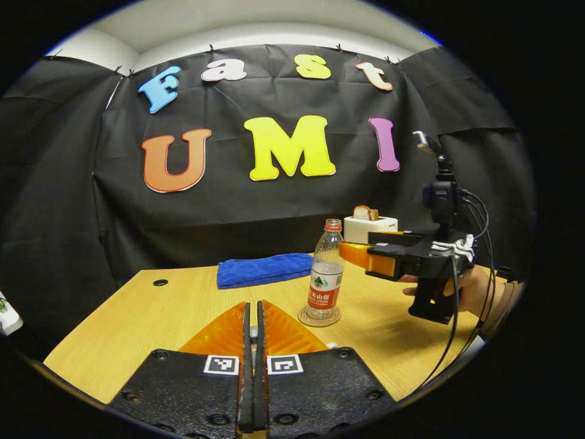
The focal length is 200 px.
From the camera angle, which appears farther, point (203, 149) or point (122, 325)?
point (203, 149)

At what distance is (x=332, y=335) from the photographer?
296 mm

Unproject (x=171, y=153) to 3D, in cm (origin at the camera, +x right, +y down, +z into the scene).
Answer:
(-47.3, -31.2, 63.2)

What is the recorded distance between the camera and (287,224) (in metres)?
0.732

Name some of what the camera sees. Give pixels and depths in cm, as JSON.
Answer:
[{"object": "wooden table", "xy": [159, 317], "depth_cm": 30.8}, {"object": "round coaster", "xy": [320, 317], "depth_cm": 35.2}, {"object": "blue towel", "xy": [263, 269], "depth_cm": 57.5}]

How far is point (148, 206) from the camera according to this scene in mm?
598

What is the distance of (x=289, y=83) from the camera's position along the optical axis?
716 millimetres

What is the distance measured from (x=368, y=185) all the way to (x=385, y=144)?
24.7 cm

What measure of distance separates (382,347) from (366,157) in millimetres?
778

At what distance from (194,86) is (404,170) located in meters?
1.093

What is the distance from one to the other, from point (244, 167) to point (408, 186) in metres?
0.751

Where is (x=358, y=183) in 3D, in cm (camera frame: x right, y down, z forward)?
(28.2, -17.0, 77.5)

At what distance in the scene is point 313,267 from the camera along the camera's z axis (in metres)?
0.346

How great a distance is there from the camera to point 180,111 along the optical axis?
2.093 ft

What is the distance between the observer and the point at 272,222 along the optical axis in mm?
716

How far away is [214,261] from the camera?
0.688m

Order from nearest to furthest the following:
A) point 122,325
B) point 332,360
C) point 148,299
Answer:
point 332,360, point 122,325, point 148,299
